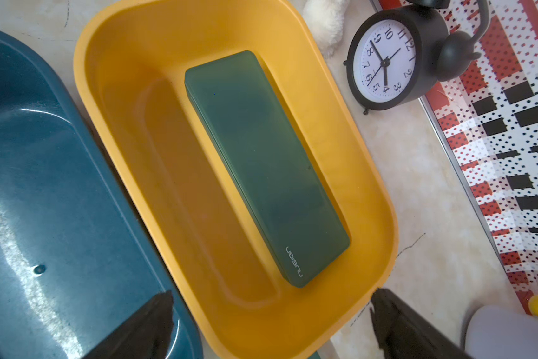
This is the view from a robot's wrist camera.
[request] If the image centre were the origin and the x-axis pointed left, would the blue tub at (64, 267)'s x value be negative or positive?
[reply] positive
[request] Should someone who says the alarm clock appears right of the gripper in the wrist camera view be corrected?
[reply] no
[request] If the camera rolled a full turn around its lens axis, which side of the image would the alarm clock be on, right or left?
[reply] right
